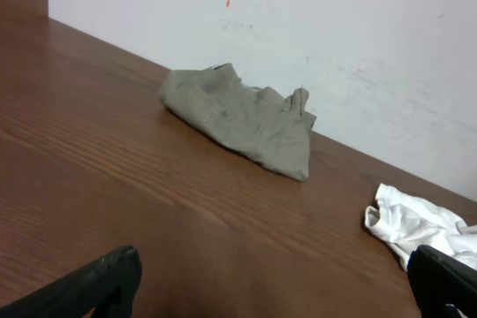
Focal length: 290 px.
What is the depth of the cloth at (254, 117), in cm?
46.8
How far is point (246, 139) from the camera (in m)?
0.44
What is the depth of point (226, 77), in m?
0.50
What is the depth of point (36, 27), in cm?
54.0
